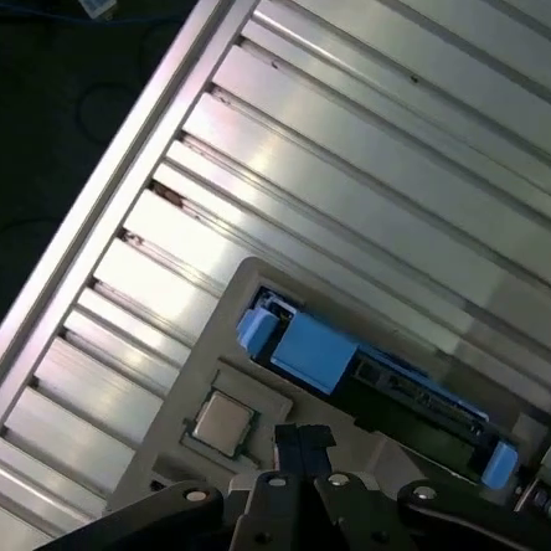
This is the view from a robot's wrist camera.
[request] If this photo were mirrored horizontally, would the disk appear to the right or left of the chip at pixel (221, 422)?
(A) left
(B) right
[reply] (A)
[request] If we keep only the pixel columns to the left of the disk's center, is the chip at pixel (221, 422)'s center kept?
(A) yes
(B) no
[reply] (A)
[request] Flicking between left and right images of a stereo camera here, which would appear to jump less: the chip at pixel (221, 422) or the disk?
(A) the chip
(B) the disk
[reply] (A)
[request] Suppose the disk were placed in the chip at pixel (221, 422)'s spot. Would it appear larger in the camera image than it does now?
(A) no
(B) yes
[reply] (A)
